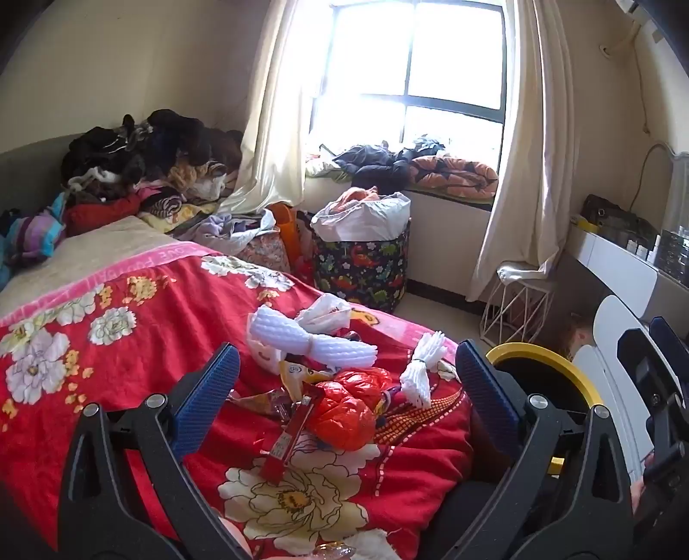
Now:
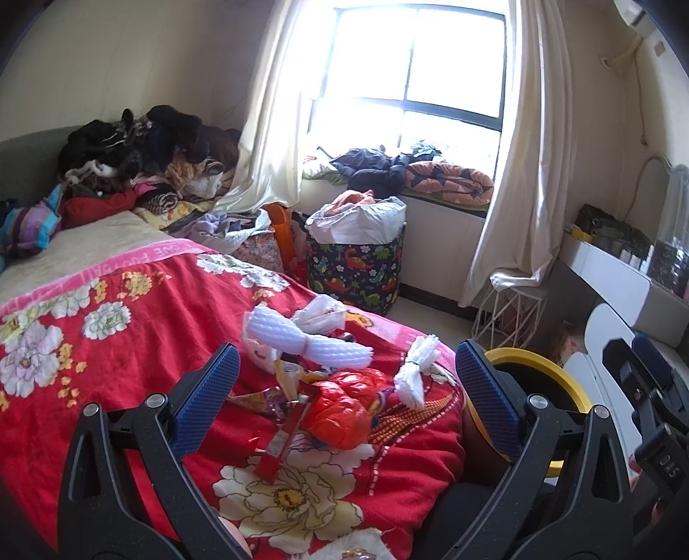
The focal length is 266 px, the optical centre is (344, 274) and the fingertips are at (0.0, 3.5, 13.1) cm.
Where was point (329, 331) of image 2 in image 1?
[334, 330]
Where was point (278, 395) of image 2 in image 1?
[282, 396]
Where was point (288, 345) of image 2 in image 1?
[292, 346]
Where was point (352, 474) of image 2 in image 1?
[357, 475]
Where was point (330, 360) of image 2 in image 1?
[335, 359]
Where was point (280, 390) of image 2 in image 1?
[284, 392]
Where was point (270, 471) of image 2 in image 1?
[275, 472]
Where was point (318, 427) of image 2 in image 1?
[322, 428]
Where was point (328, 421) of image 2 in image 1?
[332, 422]
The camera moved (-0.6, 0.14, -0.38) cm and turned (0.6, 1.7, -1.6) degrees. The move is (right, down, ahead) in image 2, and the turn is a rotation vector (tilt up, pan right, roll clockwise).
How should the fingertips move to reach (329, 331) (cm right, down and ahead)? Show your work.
Same point in image 1: (334, 330)
Lens distortion: small
Without the rotation = (334, 330) rotated by (-0.6, -1.7, 1.6) degrees = (324, 333)
Parallax in x = 324 − 329 = -5 px, too small to triangulate
Depth by eye ≈ 39.0 cm
Right of the camera = (x − centre x) × depth ÷ focal length = (329 − 344) × 39.0 ÷ 266 = -2.2 cm
Down from the camera = (y − centre y) × depth ÷ focal length = (331 − 274) × 39.0 ÷ 266 = 8.4 cm
From the fingertips = (right, down, depth) − fingertips = (-2.2, 8.4, 39.0) − (0.0, 3.5, 13.1) = (-2.2, 4.9, 25.9) cm
Between the fingers? no
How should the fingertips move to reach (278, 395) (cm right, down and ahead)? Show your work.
Same point in image 1: (282, 396)
Lens distortion: too large to triangulate
Depth by eye ≈ 26.3 cm
Right of the camera ≈ -7.2 cm
Down from the camera ≈ 13.2 cm
From the fingertips = (right, down, depth) − fingertips = (-7.2, 13.2, 26.3) − (0.0, 3.5, 13.1) = (-7.2, 9.7, 13.2) cm
Between the fingers? no
